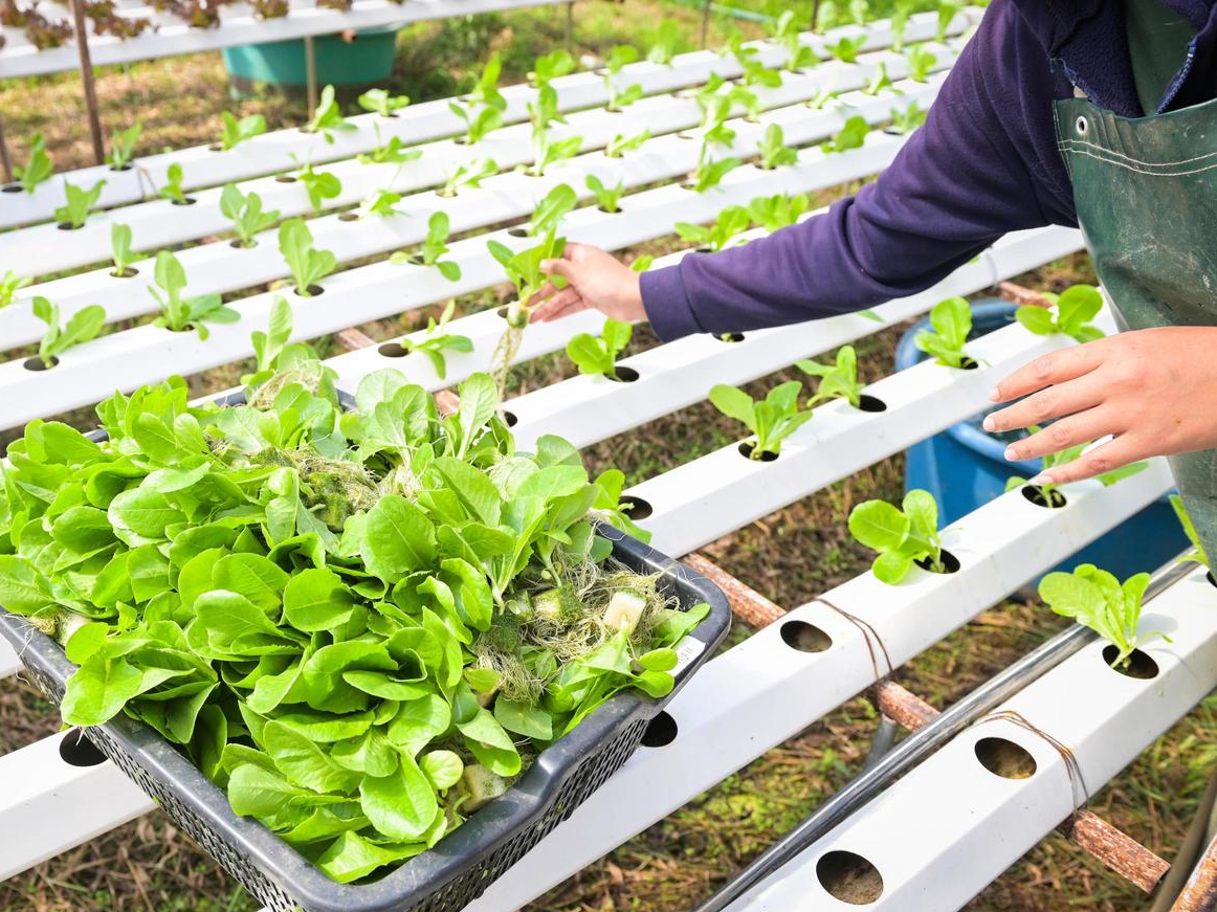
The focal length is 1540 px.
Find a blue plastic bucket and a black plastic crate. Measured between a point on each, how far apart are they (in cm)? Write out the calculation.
Blue plastic bucket: at (987, 472), depth ≈ 161.5 cm
Black plastic crate: at (416, 881), depth ≈ 86.5 cm
Difference in the image plane ≈ 63.4 cm
Depth difference = 161.5 − 86.5 = 75.0 cm
Straight-line distance = √(difference in the image plane² + depth difference²) = √(63.4² + 75.0²) = 98.2 cm
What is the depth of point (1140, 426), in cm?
96.2
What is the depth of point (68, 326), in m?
1.432
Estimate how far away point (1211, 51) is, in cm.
98.7
